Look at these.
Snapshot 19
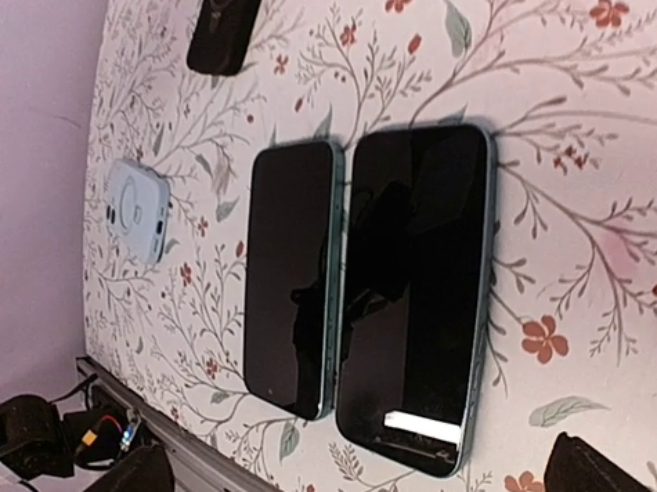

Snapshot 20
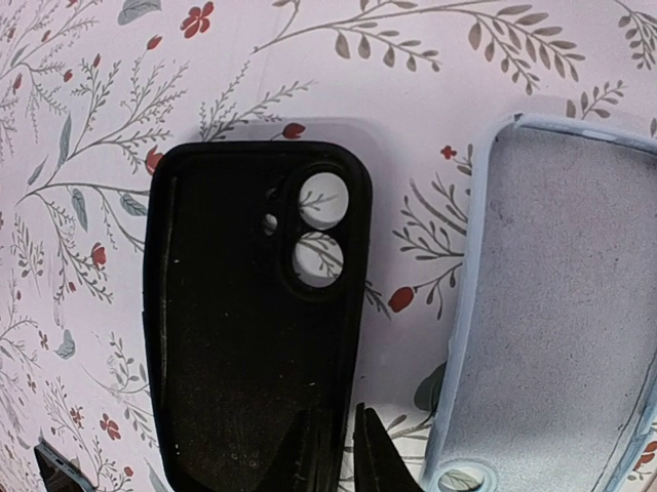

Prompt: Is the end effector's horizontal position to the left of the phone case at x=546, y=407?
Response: Yes

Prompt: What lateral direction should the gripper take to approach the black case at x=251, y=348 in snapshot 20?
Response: Left

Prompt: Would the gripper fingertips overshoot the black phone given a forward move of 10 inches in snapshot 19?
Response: Yes

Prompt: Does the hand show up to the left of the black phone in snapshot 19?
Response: Yes

